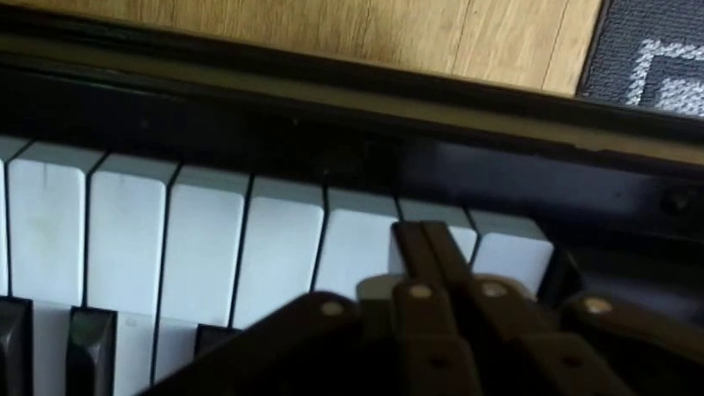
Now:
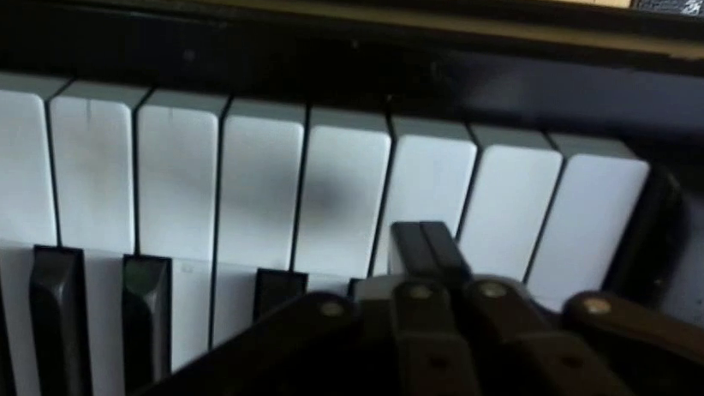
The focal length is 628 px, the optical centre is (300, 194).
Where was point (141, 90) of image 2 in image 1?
[96, 154]
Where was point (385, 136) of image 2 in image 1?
[319, 208]
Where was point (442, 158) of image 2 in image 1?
[370, 230]
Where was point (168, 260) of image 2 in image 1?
[113, 313]
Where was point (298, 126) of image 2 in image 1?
[240, 194]
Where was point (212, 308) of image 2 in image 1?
[154, 360]
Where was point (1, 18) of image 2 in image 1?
out of view
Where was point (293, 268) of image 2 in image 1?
[231, 325]
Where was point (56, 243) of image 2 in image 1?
[7, 293]
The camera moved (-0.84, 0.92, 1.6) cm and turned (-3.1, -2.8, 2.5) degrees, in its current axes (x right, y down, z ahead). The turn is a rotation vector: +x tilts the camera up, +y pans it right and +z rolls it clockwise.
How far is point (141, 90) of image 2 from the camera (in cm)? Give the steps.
In image 1: (96, 154)
Lens distortion: small
With the camera's turn undone = (96, 154) rotated by (3.1, 2.8, -2.5) degrees = (126, 129)
Disparity in y = 129 - 90 = 39 px
Pixels from centre = 129 - 194 = -65 px
Depth = (focal length * move down - pixels from centre * move ahead) / disparity = (628 * 0.92 - (-65) * 1.6) / 39 = (577.76 - (-104)) / 39 = 681.76 / 39 = 17.5 cm
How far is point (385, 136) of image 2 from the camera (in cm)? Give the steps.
In image 1: (319, 208)
Lens distortion: small
With the camera's turn undone = (319, 208) rotated by (3.1, 2.8, -2.5) degrees = (350, 172)
Disparity in y = 172 - 136 = 36 px
Pixels from centre = 172 - 194 = -22 px
Depth = (focal length * move down - pixels from centre * move ahead) / disparity = (628 * 0.92 - (-22) * 1.6) / 36 = (577.76 - (-35.2)) / 36 = 612.96 / 36 = 17.0 cm
